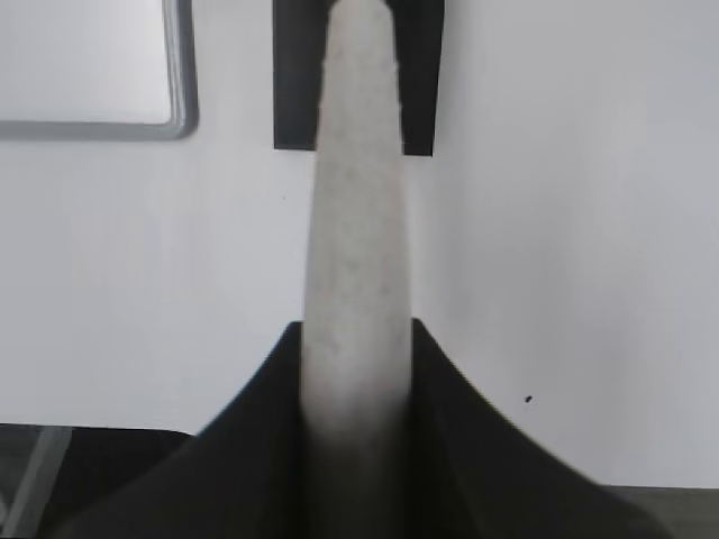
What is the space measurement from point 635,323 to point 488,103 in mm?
148

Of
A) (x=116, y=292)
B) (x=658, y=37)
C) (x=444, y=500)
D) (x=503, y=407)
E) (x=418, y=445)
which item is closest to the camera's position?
(x=444, y=500)

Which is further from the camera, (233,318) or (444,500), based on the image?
(233,318)

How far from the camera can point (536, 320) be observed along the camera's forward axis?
0.994ft

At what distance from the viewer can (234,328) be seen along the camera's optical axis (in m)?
0.299

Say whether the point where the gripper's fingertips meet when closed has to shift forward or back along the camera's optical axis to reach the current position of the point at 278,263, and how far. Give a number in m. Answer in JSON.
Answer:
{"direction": "forward", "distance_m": 0.168}

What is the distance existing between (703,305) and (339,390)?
0.951ft

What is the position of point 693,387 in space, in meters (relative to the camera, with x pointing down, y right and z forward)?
(0.080, 0.190, 0.318)

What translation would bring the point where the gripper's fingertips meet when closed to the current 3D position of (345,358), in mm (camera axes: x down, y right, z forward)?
(-8, -1, -35)

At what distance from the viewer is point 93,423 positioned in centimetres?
31.2

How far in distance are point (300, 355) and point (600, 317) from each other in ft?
0.823

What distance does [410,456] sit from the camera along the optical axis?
0.091 m

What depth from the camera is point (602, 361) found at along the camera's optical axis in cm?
31.1

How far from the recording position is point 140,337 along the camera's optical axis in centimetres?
29.9

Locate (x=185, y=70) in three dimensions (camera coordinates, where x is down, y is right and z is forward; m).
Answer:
(-0.083, -0.081, 0.256)

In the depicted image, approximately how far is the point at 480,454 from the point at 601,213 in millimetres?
246

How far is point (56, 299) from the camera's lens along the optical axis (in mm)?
291

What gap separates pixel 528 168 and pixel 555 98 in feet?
0.117

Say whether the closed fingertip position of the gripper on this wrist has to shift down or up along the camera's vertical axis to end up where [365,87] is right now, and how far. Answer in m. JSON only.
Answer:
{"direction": "up", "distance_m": 0.056}

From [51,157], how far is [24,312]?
0.280ft

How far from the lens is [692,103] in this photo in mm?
272

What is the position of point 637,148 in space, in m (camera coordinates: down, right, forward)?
(-0.050, 0.138, 0.278)

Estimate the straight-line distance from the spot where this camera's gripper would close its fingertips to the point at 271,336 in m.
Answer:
0.187

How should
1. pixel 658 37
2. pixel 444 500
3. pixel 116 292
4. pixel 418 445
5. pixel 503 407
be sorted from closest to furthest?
pixel 444 500 < pixel 418 445 < pixel 658 37 < pixel 116 292 < pixel 503 407

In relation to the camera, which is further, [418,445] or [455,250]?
[455,250]

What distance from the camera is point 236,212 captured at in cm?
28.1

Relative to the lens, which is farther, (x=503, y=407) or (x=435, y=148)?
(x=503, y=407)
